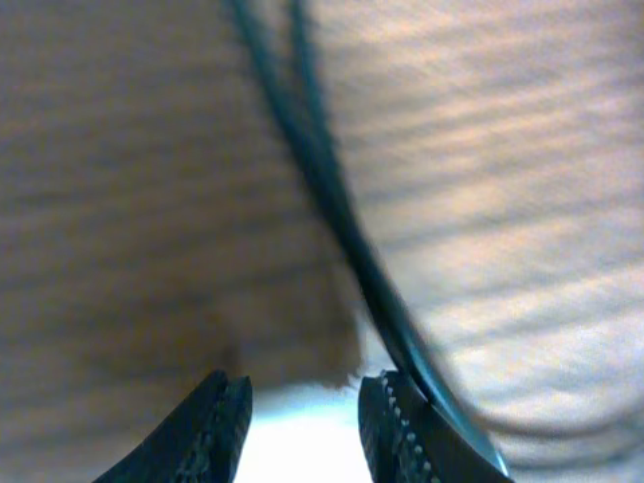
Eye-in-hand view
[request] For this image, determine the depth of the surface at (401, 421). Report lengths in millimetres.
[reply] The surface at (401, 421) sits about 76 mm away.
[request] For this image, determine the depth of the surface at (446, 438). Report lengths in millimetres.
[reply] The surface at (446, 438) sits about 67 mm away.
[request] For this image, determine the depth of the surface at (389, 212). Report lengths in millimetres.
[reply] The surface at (389, 212) sits about 104 mm away.
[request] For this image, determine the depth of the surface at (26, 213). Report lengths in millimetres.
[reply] The surface at (26, 213) sits about 81 mm away.
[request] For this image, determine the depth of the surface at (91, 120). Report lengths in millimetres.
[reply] The surface at (91, 120) sits about 83 mm away.
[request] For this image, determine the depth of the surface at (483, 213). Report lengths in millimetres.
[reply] The surface at (483, 213) sits about 111 mm away.
